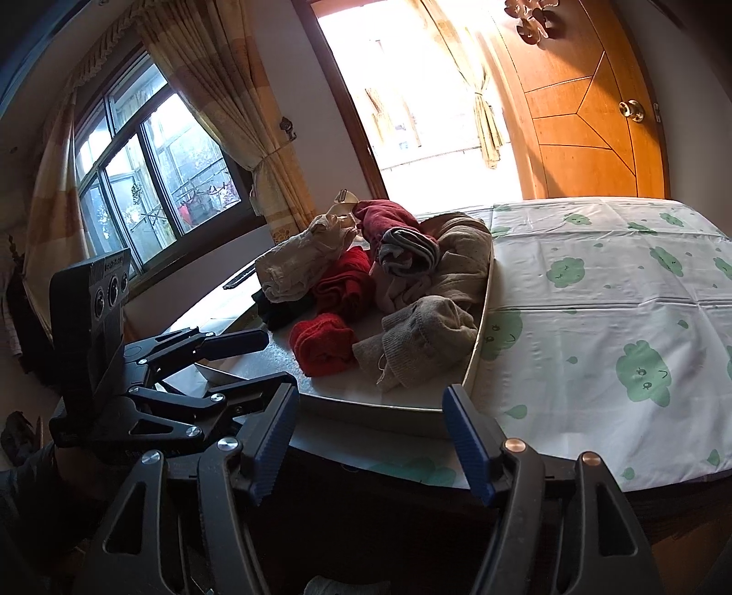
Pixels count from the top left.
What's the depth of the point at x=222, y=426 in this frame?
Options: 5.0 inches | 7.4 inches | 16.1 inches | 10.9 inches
5.0 inches

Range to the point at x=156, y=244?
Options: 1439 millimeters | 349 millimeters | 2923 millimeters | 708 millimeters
1439 millimeters

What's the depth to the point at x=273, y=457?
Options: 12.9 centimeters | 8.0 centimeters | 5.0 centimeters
8.0 centimeters

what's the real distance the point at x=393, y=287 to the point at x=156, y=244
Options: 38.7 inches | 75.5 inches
75.5 inches

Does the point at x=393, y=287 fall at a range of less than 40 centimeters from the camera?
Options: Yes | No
Yes

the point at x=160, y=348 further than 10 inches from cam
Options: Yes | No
No

